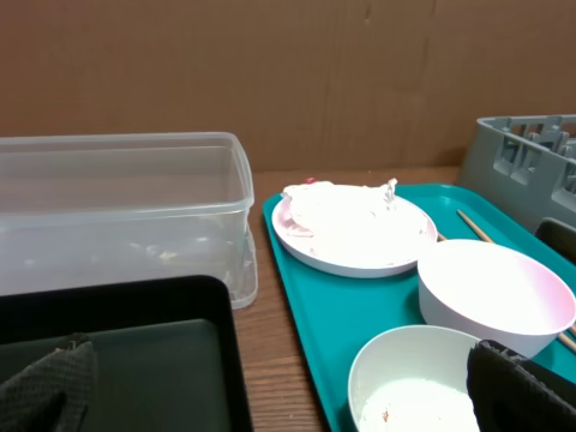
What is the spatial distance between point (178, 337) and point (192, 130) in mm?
357

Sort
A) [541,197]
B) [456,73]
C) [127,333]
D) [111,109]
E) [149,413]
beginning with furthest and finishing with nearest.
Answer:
1. [456,73]
2. [111,109]
3. [541,197]
4. [127,333]
5. [149,413]

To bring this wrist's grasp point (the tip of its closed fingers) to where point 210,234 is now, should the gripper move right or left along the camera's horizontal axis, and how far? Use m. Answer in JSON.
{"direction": "left", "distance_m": 0.059}

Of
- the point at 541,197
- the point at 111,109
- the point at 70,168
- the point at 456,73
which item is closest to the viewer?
the point at 70,168

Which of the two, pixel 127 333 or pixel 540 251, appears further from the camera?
pixel 540 251

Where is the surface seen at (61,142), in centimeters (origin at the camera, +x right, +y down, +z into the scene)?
(-24.3, -7.9, 41.4)

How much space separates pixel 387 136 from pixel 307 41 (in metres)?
0.198

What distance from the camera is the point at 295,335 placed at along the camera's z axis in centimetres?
32.5

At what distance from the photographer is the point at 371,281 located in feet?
1.273

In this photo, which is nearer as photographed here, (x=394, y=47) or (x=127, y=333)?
(x=127, y=333)

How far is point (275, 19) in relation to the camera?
524 mm

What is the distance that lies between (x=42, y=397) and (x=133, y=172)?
407mm

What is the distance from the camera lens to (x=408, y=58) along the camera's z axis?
57.8 centimetres

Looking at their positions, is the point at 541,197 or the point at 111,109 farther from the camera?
the point at 111,109

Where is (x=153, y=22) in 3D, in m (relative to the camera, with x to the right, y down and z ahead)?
(-0.176, -0.252, 0.503)

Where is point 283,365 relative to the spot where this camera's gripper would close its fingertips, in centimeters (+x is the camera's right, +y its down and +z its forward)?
(-0.1, 8.0, 20.2)

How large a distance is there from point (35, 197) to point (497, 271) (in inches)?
19.45

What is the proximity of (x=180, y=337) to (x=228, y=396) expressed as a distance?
70mm

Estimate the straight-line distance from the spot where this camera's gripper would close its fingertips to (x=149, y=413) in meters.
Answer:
0.207

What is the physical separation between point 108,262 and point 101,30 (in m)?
0.356

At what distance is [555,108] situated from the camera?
0.662 meters

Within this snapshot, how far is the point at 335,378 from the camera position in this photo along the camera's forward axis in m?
0.285

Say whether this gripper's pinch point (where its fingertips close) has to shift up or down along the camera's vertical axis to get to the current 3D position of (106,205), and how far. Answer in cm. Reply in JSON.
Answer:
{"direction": "up", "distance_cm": 4.6}

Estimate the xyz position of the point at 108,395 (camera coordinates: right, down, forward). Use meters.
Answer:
(-0.124, 0.124, 0.265)

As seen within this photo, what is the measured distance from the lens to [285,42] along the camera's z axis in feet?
1.770

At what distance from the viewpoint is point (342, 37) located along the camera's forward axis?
54.8cm

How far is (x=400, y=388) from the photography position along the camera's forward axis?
0.874 feet
